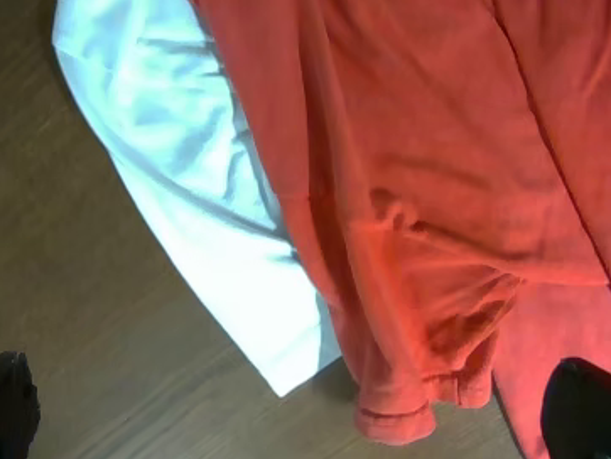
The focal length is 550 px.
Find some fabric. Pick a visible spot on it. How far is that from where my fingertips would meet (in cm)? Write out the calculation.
Where the fingertips would meet: at (287, 384), depth ~ 9.5 cm
Fabric: at (145, 78), depth ~ 26.2 cm
Forward = object depth - fingertip depth = 26.2 - 9.5 = 16.7 cm
Right of the fingertips ~ -6.8 cm
Down from the fingertips ~ -8.5 cm
Distance = sqrt(forward**2 + right**2 + down**2) = sqrt(16.7**2 + (-6.8)**2 + (-8.5)**2) = 19.9 cm
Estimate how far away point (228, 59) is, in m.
0.251
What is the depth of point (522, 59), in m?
0.254
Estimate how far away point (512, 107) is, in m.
0.259
